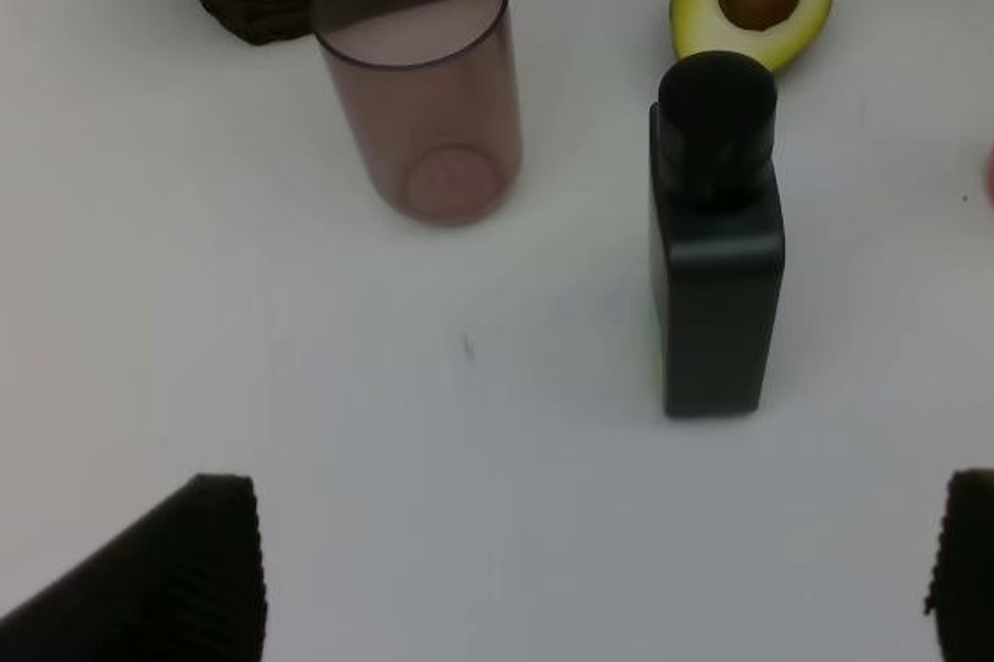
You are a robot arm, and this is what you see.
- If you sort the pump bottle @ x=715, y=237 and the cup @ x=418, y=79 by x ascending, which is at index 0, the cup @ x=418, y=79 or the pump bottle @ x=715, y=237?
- the cup
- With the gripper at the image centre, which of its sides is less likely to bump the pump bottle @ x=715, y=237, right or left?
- left
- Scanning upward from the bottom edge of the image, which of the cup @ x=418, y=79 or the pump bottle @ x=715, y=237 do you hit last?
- the cup
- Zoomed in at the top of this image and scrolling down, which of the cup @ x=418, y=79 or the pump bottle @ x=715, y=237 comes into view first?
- the cup
